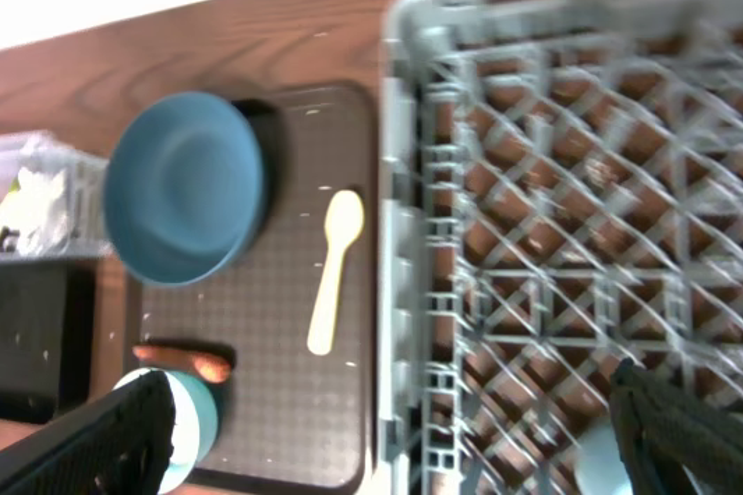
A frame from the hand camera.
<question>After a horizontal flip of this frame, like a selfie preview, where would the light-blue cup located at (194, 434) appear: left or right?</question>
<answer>right</answer>
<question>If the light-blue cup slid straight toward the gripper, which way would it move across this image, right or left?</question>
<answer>right</answer>
